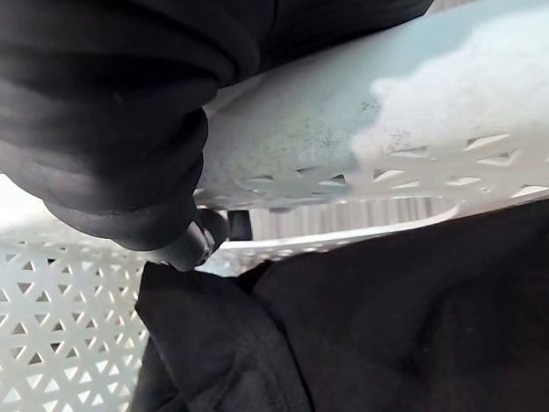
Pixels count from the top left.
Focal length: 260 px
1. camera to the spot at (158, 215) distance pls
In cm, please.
~6.5 centimetres
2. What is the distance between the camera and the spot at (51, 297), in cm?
~13.8 centimetres
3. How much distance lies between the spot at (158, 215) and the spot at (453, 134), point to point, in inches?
~2.9 inches
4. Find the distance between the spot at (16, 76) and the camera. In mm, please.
~33 millimetres
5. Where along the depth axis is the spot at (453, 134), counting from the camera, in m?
~0.066 metres
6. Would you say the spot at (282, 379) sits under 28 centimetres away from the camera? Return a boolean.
true
